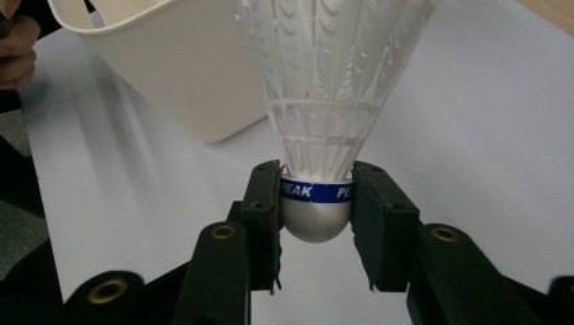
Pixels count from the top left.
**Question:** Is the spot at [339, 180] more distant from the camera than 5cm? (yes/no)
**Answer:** yes

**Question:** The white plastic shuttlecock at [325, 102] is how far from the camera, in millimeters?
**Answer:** ~71mm

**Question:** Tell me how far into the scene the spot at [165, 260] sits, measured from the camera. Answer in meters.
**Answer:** ~0.246m

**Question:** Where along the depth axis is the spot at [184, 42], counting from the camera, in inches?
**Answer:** ~6.6in

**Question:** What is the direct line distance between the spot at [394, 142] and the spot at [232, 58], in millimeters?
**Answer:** ~151mm

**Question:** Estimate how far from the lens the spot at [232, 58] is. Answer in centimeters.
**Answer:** ~19.6cm

